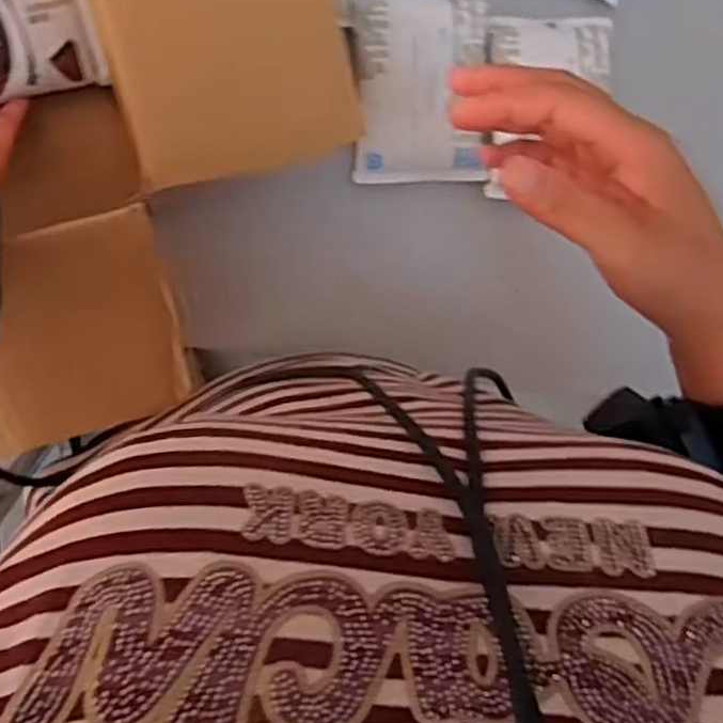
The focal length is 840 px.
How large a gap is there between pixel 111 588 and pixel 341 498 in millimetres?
74

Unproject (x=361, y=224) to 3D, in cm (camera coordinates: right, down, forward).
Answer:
(-0.1, -10.1, 62.4)

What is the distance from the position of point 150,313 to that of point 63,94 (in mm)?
166

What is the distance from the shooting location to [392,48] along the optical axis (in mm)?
583

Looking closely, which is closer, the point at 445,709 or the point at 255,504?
the point at 445,709

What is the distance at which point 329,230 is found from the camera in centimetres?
62.4

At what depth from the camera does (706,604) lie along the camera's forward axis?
0.804 ft

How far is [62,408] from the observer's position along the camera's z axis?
0.52m

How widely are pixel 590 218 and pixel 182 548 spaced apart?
0.21 metres

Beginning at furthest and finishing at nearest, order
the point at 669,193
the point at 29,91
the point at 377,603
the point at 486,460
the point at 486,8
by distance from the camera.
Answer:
the point at 486,8 → the point at 29,91 → the point at 669,193 → the point at 486,460 → the point at 377,603

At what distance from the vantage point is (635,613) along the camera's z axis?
24.2 cm

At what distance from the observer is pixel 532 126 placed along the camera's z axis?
0.35 meters

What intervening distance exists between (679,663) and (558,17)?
1.739 ft

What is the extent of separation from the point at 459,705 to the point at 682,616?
0.236 feet

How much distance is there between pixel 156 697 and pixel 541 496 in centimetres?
13.7

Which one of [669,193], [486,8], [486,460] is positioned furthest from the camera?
[486,8]

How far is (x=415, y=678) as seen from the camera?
0.22 metres

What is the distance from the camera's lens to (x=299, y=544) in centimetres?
24.6

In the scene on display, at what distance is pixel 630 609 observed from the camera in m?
0.24

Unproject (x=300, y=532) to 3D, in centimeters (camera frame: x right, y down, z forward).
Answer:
(-1.8, 5.1, 24.8)

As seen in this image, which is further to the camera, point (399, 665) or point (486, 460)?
point (486, 460)

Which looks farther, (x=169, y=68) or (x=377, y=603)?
(x=169, y=68)

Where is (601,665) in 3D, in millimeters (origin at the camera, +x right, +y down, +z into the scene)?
(65, 83, 230)
